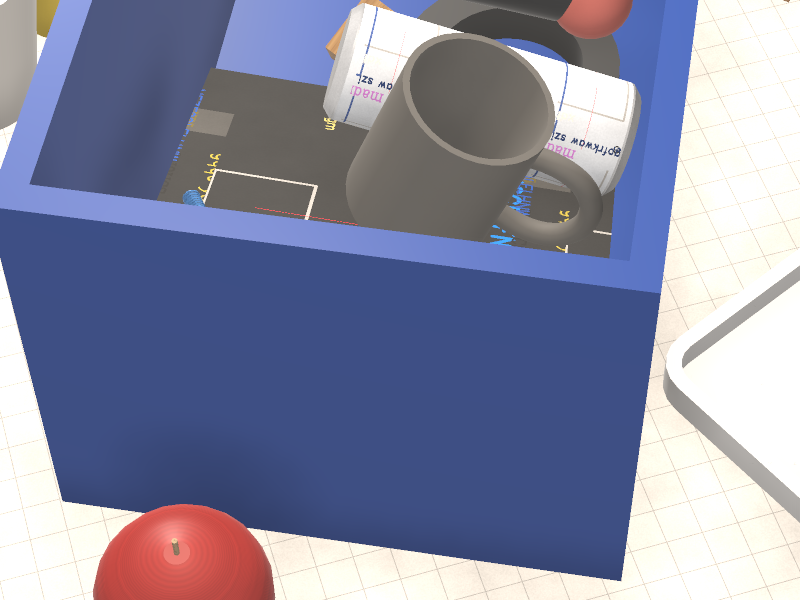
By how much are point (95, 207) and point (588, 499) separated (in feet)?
0.827

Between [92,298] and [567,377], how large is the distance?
0.633ft

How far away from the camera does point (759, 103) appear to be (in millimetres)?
1187

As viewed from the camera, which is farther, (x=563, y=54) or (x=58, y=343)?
(x=563, y=54)

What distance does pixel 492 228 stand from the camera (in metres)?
0.990

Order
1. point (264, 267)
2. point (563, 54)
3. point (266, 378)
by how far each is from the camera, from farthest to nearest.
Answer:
1. point (563, 54)
2. point (266, 378)
3. point (264, 267)

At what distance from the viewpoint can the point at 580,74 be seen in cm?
99.7

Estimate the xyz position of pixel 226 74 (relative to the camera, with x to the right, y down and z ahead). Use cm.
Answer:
(-8.3, -10.7, 107.6)

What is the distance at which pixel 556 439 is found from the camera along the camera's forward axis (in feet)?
3.070

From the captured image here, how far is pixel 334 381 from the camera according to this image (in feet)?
3.048

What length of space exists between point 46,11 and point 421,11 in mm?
201

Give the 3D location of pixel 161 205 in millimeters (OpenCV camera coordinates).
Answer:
(-92, -36, 871)

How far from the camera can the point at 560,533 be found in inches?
39.23

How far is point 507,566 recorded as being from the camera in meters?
1.026

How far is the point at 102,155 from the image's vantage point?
0.986 meters

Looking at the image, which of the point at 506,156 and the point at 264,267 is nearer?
the point at 264,267

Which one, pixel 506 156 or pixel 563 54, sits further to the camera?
pixel 563 54

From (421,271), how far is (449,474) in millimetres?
144

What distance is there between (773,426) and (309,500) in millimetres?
225

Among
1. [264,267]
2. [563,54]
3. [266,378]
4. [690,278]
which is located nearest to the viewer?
[264,267]

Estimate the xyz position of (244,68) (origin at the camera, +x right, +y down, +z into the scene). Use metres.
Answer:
(-0.083, -0.123, 1.202)

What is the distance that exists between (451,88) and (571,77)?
0.065 meters

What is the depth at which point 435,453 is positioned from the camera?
96.1cm
